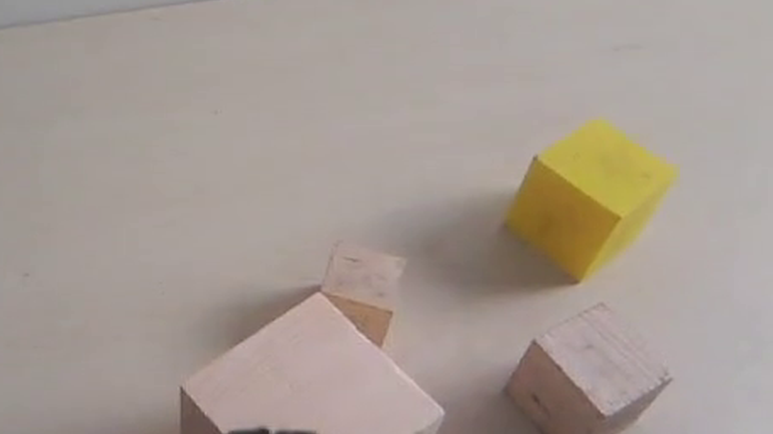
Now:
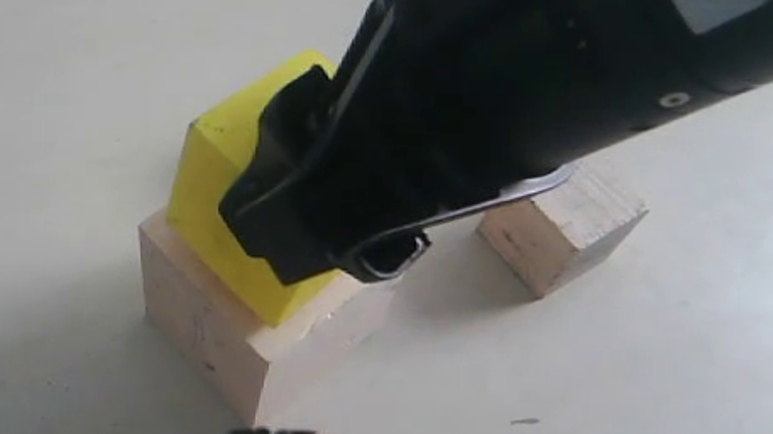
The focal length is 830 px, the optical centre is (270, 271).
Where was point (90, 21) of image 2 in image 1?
[141, 185]
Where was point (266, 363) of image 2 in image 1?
out of view
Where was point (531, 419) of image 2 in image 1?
out of view
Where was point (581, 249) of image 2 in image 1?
[607, 415]
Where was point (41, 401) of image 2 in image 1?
out of view
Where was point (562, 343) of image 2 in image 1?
out of view
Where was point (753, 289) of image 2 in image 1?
out of view
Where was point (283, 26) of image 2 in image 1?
[319, 192]
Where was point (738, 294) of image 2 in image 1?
out of view
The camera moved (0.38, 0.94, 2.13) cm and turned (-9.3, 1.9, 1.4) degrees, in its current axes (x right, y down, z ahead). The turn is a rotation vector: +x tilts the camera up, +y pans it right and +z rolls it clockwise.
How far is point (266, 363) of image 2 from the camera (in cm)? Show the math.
Same point in image 1: out of view, so can't triangulate
Depth ~ 30.4 cm
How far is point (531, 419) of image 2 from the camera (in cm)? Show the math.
Same point in image 1: out of view, so can't triangulate
Depth ~ 38.6 cm
